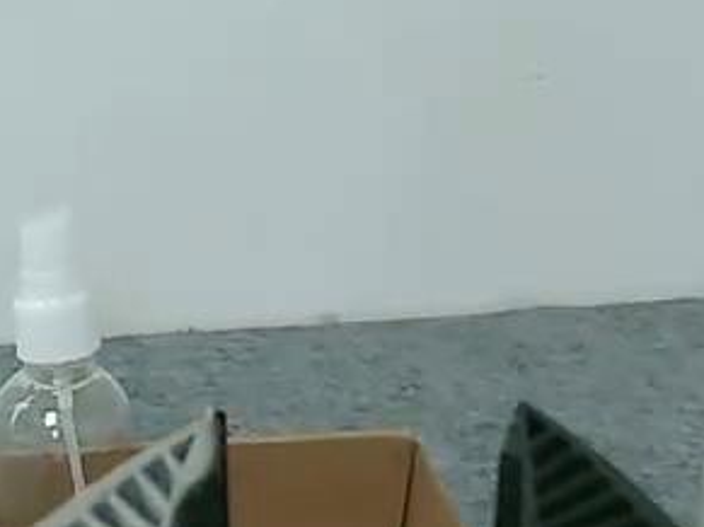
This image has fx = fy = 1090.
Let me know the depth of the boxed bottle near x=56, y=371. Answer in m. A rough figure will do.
The boxed bottle near x=56, y=371 sits about 0.30 m away.
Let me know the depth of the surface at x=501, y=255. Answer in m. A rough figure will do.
The surface at x=501, y=255 sits about 0.58 m away.
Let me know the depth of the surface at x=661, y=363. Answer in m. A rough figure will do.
The surface at x=661, y=363 sits about 0.56 m away.
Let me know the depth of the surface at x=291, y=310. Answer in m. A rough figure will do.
The surface at x=291, y=310 sits about 0.55 m away.
